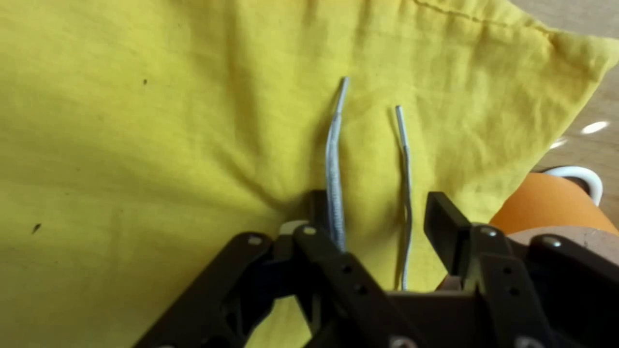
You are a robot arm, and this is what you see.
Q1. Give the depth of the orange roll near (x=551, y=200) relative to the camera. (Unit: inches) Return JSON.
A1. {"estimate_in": 8}

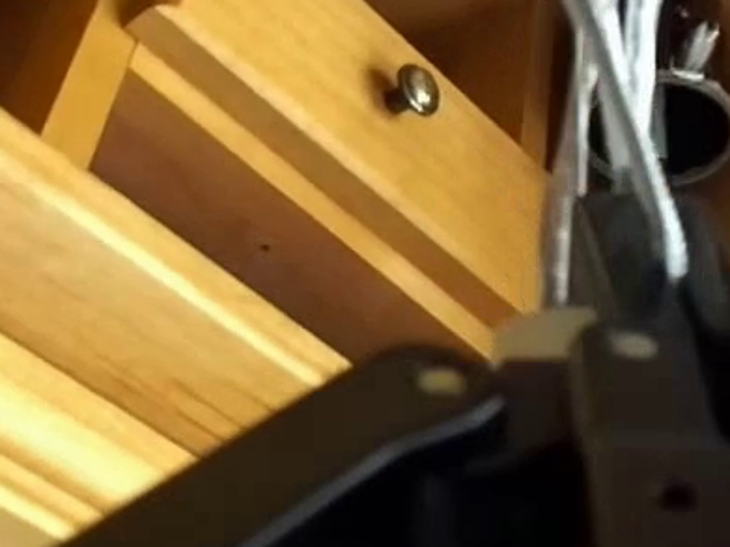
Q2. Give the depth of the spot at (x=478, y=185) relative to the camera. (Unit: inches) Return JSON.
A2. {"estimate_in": 22}

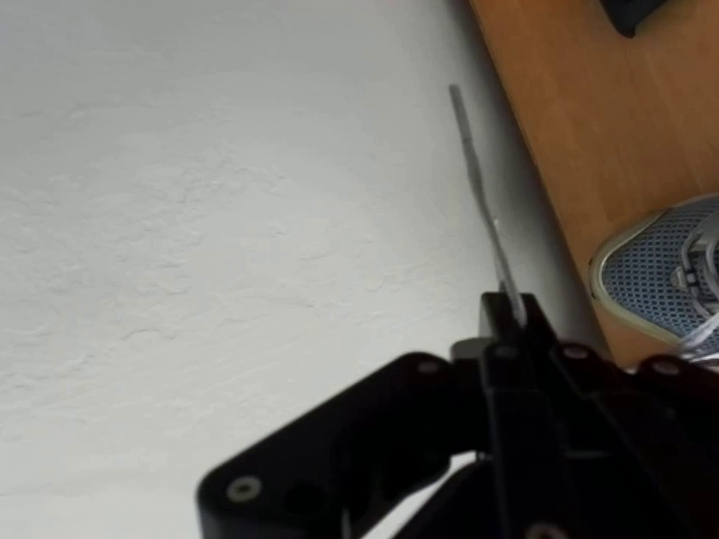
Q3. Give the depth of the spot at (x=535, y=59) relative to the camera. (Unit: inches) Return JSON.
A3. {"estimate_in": 16}

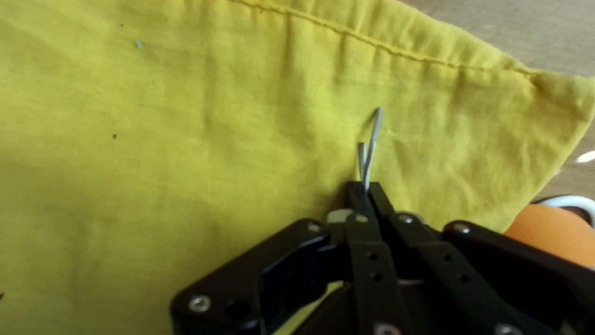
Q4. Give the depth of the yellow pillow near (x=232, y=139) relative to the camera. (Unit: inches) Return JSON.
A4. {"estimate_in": 6}

